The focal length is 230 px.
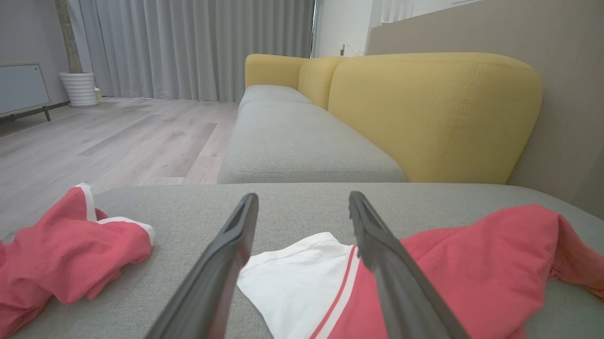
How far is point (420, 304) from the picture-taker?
5.6 centimetres

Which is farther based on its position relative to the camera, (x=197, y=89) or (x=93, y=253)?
(x=197, y=89)

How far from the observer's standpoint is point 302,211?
1.221 ft

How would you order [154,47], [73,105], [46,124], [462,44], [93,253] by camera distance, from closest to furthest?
[93,253] → [462,44] → [46,124] → [73,105] → [154,47]

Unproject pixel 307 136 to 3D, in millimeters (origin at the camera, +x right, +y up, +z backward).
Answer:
(18, 151, -799)

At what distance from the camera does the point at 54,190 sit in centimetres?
101.6

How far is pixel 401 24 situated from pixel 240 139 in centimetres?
122.1

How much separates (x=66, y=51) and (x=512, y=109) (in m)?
3.786

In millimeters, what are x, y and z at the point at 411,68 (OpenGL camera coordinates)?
(373, 382, -780)

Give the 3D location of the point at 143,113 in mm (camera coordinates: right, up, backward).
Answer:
(-1734, 730, -2468)

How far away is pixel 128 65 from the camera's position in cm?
309.9

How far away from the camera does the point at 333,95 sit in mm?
1501

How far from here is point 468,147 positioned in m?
0.627

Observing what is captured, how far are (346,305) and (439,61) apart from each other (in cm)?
76.2

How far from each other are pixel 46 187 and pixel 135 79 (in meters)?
2.874

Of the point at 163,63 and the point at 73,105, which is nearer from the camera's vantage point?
the point at 73,105

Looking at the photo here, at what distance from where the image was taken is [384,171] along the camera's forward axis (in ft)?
2.256

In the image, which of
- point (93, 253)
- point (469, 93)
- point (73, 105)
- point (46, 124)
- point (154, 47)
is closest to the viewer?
point (93, 253)

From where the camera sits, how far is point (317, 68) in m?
1.881

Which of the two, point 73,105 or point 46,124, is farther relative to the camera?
point 73,105

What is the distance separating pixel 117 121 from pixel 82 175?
1.238 m

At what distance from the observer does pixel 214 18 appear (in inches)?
120.73

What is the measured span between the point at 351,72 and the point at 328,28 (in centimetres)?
184.2
